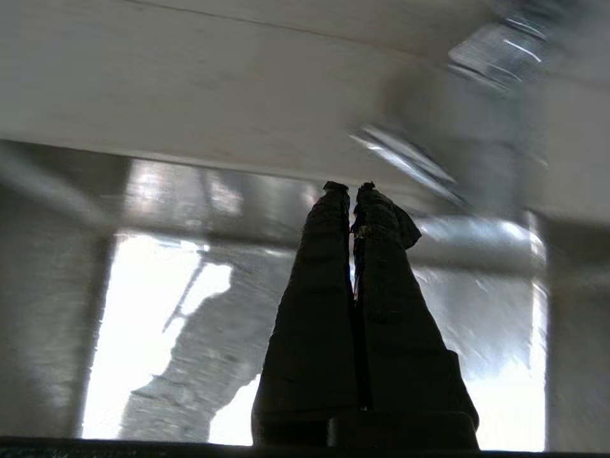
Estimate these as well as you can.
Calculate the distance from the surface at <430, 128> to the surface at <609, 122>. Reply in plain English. In the real scene, the surface at <430, 128> and the surface at <609, 122> are separated by 130 millimeters, point to point.
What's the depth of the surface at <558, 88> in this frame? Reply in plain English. The depth at the surface at <558, 88> is 289 millimeters.
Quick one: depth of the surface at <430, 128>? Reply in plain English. The surface at <430, 128> has a depth from the camera of 281 millimeters.
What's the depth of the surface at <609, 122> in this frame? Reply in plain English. In camera coordinates, the surface at <609, 122> has a depth of 291 millimeters.
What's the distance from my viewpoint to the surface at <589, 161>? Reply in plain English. From the look of it, the surface at <589, 161> is 291 millimeters from the camera.
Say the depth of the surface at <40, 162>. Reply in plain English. The range from the camera to the surface at <40, 162> is 274 millimeters.
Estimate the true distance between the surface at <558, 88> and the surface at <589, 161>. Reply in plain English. From the surface at <558, 88> to the surface at <589, 161> it is 56 millimeters.
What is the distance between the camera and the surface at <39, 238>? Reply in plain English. The estimated depth of the surface at <39, 238> from the camera is 312 millimeters.
